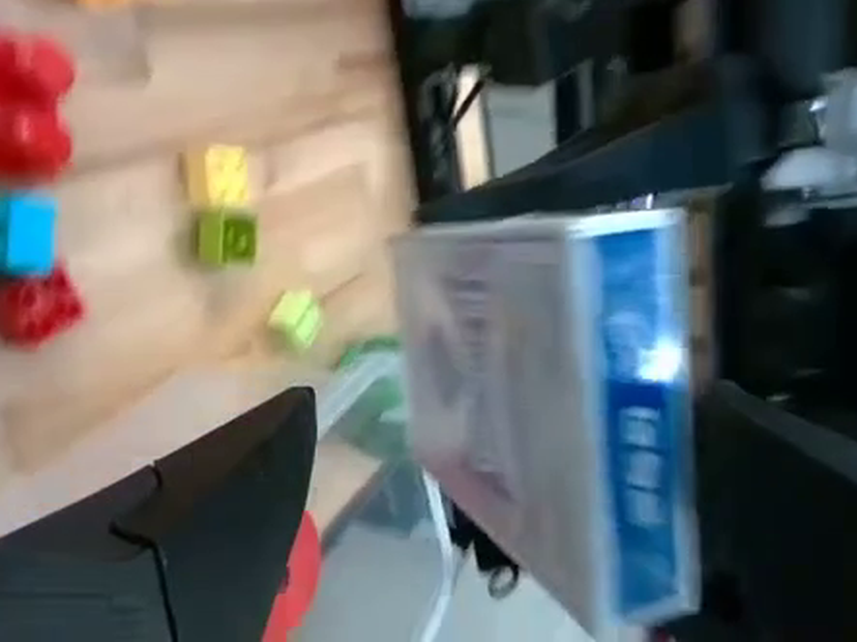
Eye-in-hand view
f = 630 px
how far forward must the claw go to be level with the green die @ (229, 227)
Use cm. approx. 28.6 centimeters
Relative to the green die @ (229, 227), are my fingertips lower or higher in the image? lower
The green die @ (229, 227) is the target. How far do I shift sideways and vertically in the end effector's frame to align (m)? left 0.147 meters / down 0.035 meters
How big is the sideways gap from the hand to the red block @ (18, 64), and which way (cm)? left 19.1 centimeters
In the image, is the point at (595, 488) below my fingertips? yes
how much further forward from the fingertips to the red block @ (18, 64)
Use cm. approx. 18.2 centimeters
